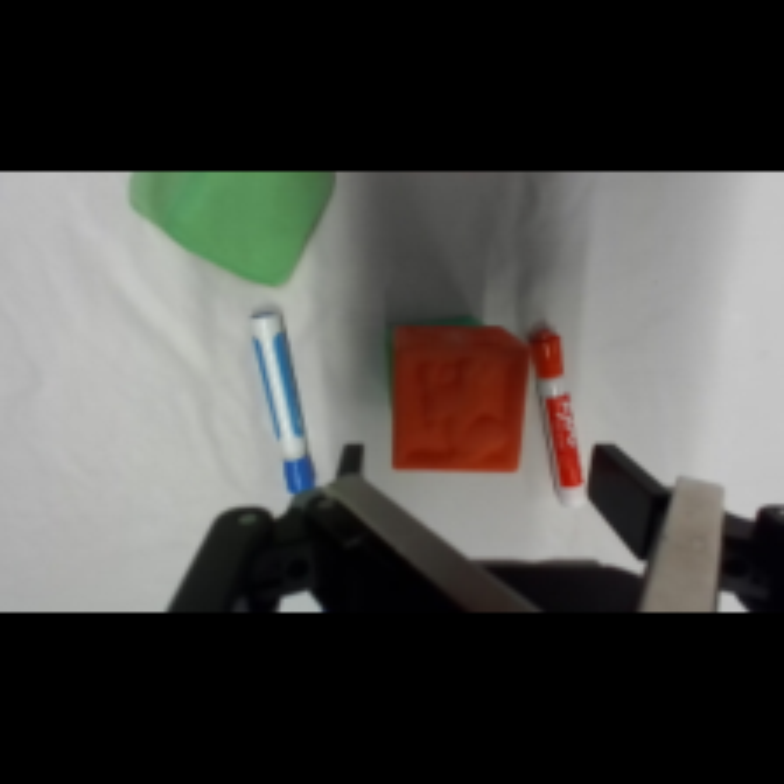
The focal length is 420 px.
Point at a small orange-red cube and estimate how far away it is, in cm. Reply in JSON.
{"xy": [460, 390], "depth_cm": 17.3}
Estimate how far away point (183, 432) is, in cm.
28.4
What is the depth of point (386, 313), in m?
0.260
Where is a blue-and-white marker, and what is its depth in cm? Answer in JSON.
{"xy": [271, 337], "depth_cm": 25.1}
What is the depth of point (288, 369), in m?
0.262
